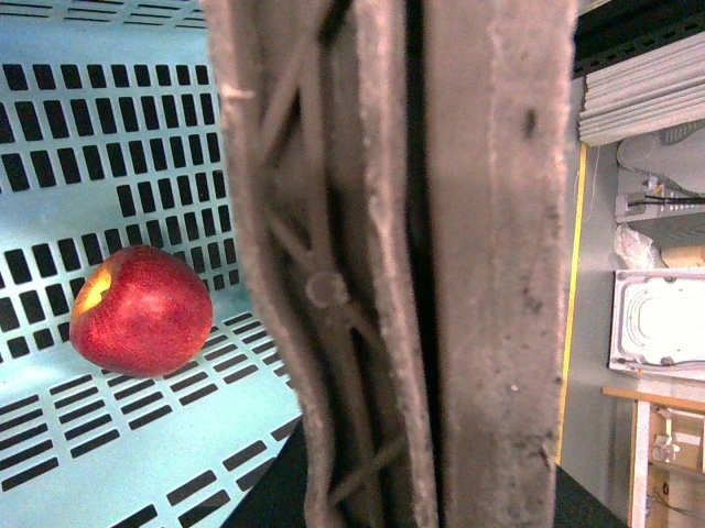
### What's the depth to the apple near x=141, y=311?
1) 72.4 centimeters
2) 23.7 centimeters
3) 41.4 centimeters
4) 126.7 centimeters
2) 23.7 centimeters

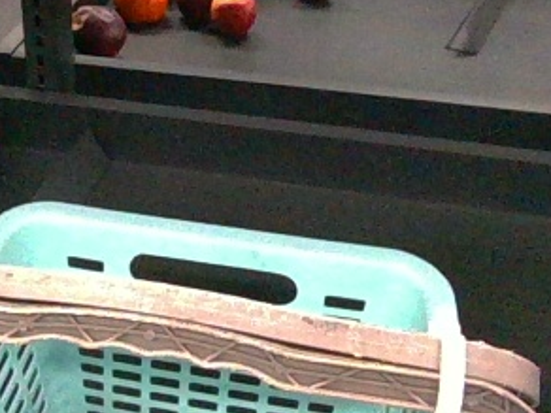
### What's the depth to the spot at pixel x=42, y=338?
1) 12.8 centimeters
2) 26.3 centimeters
2) 26.3 centimeters

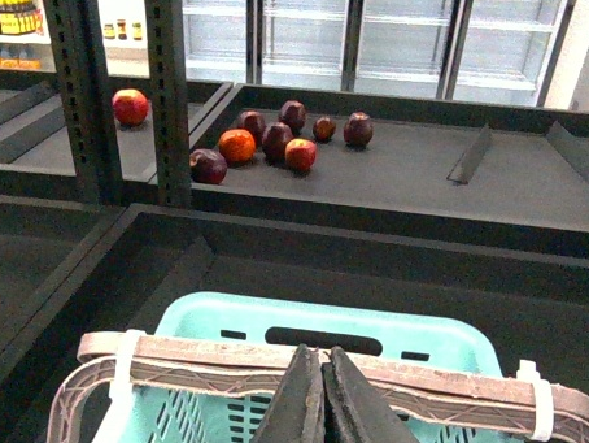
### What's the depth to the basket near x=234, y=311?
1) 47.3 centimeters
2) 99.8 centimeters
1) 47.3 centimeters

